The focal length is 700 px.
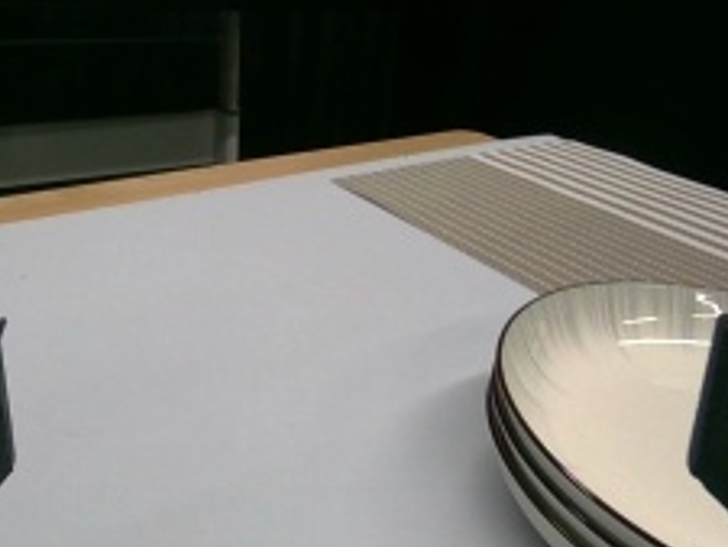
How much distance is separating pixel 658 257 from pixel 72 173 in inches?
58.85

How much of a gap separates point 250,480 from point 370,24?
154.8 cm

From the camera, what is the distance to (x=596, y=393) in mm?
299

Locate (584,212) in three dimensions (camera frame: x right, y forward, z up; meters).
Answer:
(0.156, 0.530, 0.044)

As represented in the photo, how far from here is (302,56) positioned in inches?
73.69

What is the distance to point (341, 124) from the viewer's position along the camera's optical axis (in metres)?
1.813

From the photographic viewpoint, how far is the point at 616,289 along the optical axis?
320mm

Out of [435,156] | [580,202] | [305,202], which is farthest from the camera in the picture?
[435,156]

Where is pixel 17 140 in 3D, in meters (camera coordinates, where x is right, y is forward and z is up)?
(-0.801, 1.545, 0.308)

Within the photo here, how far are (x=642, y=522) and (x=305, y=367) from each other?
0.145 metres

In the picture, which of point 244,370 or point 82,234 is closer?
point 244,370

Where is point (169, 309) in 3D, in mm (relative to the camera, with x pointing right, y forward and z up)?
(-99, 346, -18)

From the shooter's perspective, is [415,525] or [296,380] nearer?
[415,525]

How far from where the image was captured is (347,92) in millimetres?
1765

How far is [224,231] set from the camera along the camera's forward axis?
0.438 meters

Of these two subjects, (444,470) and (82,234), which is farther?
(82,234)

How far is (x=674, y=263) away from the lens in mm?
465

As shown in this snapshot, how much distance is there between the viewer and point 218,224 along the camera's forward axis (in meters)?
0.447

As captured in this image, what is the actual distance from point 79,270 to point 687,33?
89.8 cm

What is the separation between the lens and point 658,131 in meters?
1.032

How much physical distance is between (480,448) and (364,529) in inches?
2.66

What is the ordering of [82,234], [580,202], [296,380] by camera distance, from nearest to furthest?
1. [296,380]
2. [82,234]
3. [580,202]

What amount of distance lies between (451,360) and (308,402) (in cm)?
7.8
